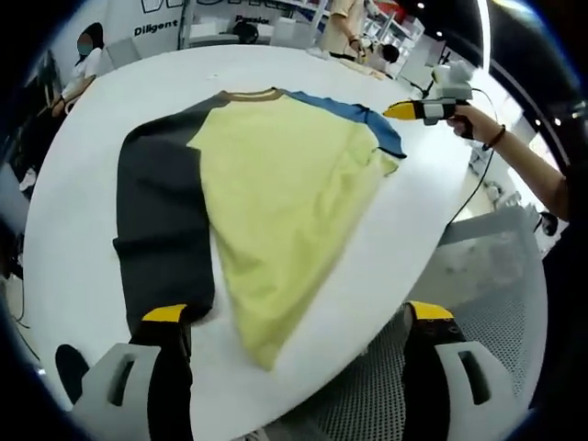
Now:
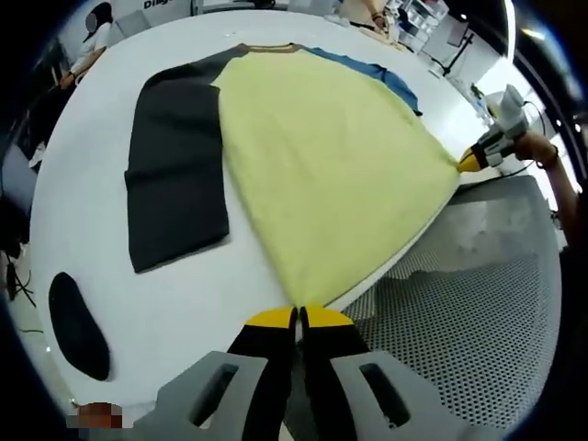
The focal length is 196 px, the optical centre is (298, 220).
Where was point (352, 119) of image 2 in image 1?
[332, 179]
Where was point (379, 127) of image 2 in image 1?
[360, 182]
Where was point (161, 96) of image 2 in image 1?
[143, 152]
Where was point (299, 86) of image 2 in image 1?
[280, 143]
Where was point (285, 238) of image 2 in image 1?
[267, 314]
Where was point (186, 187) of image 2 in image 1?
[172, 264]
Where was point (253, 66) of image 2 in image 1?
[234, 119]
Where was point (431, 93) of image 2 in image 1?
[415, 130]
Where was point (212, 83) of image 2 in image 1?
[193, 140]
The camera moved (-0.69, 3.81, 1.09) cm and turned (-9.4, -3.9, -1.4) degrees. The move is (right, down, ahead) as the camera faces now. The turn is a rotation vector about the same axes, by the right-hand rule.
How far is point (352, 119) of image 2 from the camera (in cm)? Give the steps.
Match in image 1: (332, 179)
Lens distortion: too large to triangulate
Estimated depth ≈ 22.5 cm
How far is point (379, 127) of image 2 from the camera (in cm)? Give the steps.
Match in image 1: (360, 182)
Lens distortion: too large to triangulate
Estimated depth ≈ 23.7 cm
